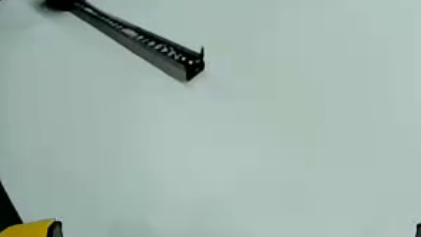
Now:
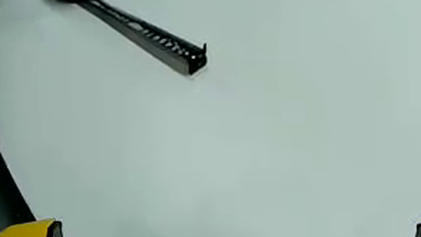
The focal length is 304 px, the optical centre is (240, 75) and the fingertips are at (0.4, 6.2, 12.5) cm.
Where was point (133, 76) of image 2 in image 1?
[129, 83]
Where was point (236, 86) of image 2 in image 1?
[234, 91]
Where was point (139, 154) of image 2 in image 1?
[136, 163]
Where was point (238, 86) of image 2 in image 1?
[236, 91]
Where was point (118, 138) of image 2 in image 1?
[113, 147]
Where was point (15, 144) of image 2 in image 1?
[8, 157]
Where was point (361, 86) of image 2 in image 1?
[364, 87]
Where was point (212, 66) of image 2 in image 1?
[210, 70]
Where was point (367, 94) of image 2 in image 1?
[370, 94]
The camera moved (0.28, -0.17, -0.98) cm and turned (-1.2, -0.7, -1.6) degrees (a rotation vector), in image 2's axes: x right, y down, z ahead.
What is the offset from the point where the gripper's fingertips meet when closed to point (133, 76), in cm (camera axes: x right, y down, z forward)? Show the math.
In image 1: (129, 83)
Lens distortion: small
Without the rotation = (129, 83) rotated by (1.2, 0.7, 1.6) degrees = (133, 74)
Shift in y = 74 − 76 = -2 px, too small to triangulate
Estimated depth ≈ 27.6 cm
Right of the camera ≈ -10.1 cm
Down from the camera ≈ 0.1 cm
From the fingertips = (right, down, depth) − fingertips = (-10.1, 0.1, 27.6) − (0.4, 6.2, 12.5) = (-10.5, -6.1, 15.1) cm
Between the fingers? no
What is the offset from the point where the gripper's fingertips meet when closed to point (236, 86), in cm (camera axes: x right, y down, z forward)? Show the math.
In image 1: (234, 91)
Lens distortion: small
Without the rotation = (234, 91) rotated by (1.2, 0.7, 1.6) degrees = (237, 84)
Shift in y = 84 − 86 = -2 px, too small to triangulate
Estimated depth ≈ 27.4 cm
Right of the camera = (x − centre x) × depth / focal length = (236 − 240) × 27.4 / 304 = -0.4 cm
Down from the camera = (y − centre y) × depth / focal length = (86 − 75) × 27.4 / 304 = 1.0 cm
From the fingertips = (right, down, depth) − fingertips = (-0.4, 1.0, 27.4) − (0.4, 6.2, 12.5) = (-0.8, -5.2, 14.9) cm
Between the fingers? no
